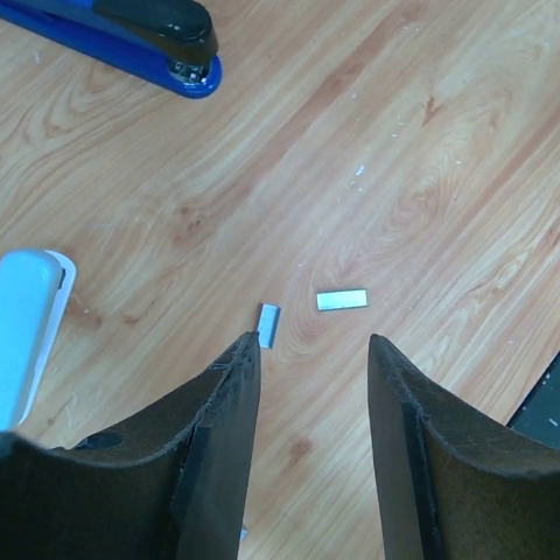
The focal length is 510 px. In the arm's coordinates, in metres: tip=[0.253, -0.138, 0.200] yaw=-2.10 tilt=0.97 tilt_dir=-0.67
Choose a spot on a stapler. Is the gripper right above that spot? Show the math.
Stapler: at (148, 35)
Where the gripper would land: (253, 328)
Gap right in the image ≈ -0.067 m
Gap up in the image ≈ 0.161 m
Image right, in the arm's axes = (cos(yaw), sin(yaw)) = (cos(-2.10), sin(-2.10)) = (-0.505, -0.863)
Image up, in the arm's axes = (-sin(yaw), cos(yaw)) = (0.863, -0.505)
Move = gap right × image right + gap up × image up = -0.067 × (-0.505, -0.863) + 0.161 × (0.863, -0.505) = (0.173, -0.023) m
New position = tip + move = (0.253, -0.138) + (0.173, -0.023) = (0.426, -0.161) m
Length of the move = √(0.173² + (-0.023)²) = 0.175 m
Lined up (within 0.02 m)? 0.175 ≥ 0.02, so no
